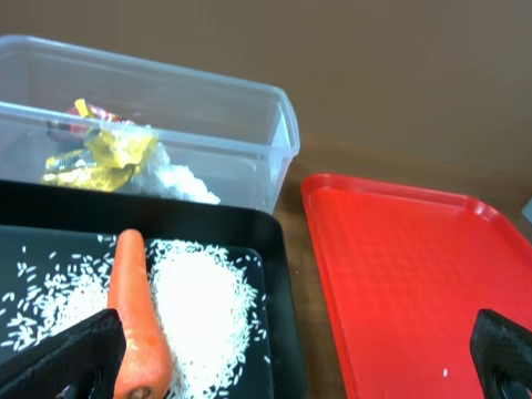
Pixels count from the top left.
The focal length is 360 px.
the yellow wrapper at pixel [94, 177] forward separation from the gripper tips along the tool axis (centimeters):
22.3
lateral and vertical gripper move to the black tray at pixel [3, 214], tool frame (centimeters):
24.4 left; 6.7 down
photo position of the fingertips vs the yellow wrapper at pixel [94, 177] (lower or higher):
lower
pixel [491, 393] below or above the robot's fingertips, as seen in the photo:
below
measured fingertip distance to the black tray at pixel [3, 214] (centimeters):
31.4
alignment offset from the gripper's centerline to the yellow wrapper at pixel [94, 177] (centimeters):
18.2 left; 4.9 down
